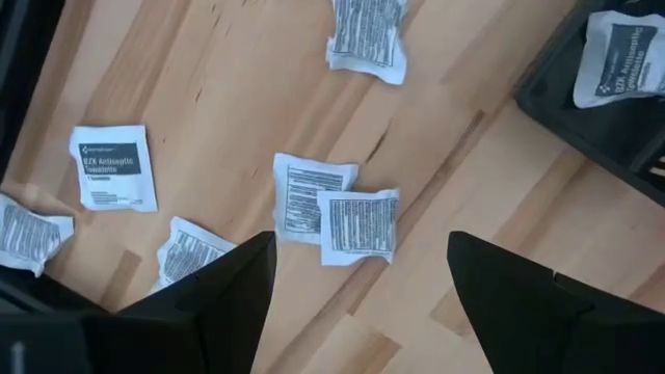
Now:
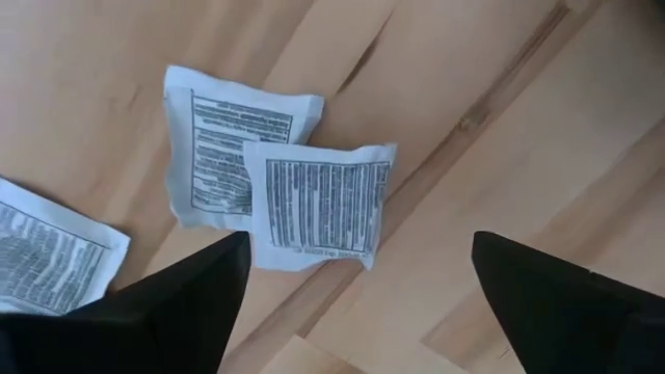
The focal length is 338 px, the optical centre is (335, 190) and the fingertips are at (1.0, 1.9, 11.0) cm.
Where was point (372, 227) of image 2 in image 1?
[390, 235]
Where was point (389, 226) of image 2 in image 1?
[401, 236]
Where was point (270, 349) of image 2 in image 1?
[331, 324]
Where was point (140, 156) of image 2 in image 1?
[257, 202]
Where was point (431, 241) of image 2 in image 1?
[428, 244]
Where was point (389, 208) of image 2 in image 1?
[400, 224]
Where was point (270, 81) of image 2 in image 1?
[330, 158]
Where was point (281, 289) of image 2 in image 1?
[337, 279]
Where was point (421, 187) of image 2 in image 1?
[417, 211]
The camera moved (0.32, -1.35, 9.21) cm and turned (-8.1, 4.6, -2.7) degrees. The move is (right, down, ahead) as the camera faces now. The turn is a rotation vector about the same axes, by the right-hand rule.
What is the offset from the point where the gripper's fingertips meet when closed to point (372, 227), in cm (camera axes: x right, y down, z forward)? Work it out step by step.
Same point in image 1: (390, 235)
Lens distortion: small
With the camera's turn undone = (390, 235) rotated by (8.1, -4.6, 2.7) degrees = (361, 189)
Parallax in y = 189 - 227 = -38 px
Pixels from centre = 189 - 190 = -1 px
Depth = (focal length * move down - pixels from centre * move ahead) / parallax = (338 * (-1.35) - (-1) * 9.21) / (-38) = (-456.3 - (-9.21)) / (-38) = -447.09 / (-38) = 11.8 cm
Right of the camera = (x - centre x) * depth / focal length = (372 - 335) * 11.8 / 338 = 1.3 cm
Down from the camera = (y - centre y) * depth / focal length = (227 - 190) * 11.8 / 338 = 1.3 cm
From the fingertips = (right, down, depth) - fingertips = (1.3, 1.3, 11.8) - (1.0, 1.9, 11.0) = (0.3, -0.6, 0.8) cm
Would closing now pinch that exact spot? maybe
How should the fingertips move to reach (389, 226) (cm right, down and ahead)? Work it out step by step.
Same point in image 1: (401, 236)
Lens distortion: small
With the camera's turn undone = (401, 236) rotated by (8.1, -4.6, 2.7) degrees = (372, 190)
Parallax in y = 190 - 226 = -36 px
Pixels from centre = 190 - 190 = 0 px
Depth = (focal length * move down - pixels from centre * move ahead) / parallax = (338 * (-1.35) - 0 * 9.21) / (-36) = (-456.3 - 0) / (-36) = -456.3 / (-36) = 12.7 cm
Right of the camera = (x - centre x) * depth / focal length = (389 - 335) * 12.7 / 338 = 2.0 cm
Down from the camera = (y - centre y) * depth / focal length = (226 - 190) * 12.7 / 338 = 1.4 cm
From the fingertips = (right, down, depth) - fingertips = (2.0, 1.4, 12.7) - (1.0, 1.9, 11.0) = (1.0, -0.5, 1.7) cm
Would closing now pinch that exact spot? no
